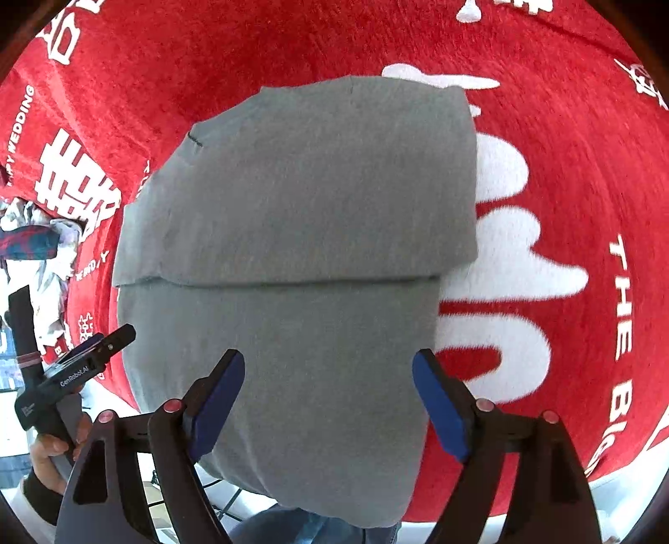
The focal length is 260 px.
Q: Less than 90 mm between the lens and the surface at (211, 320)? Yes or no?
A: no
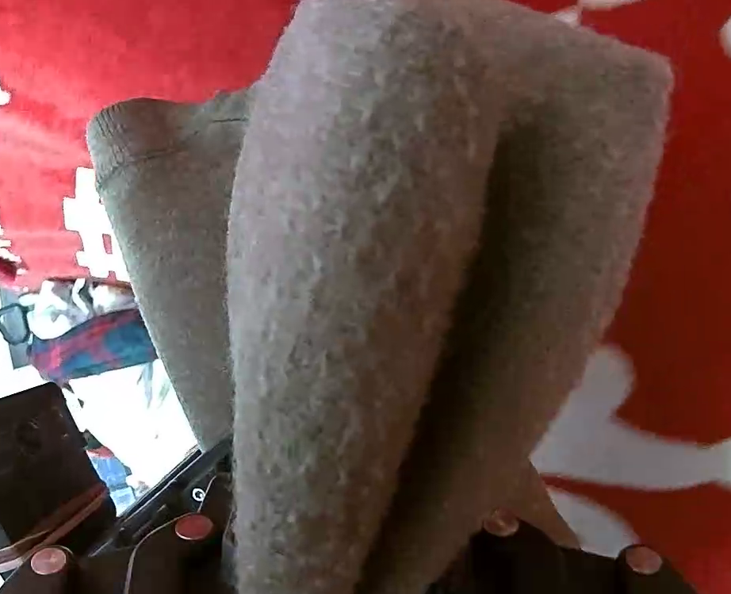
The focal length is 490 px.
Q: Less than 100 mm between the lens and the surface at (190, 48)? Yes or no?
A: no
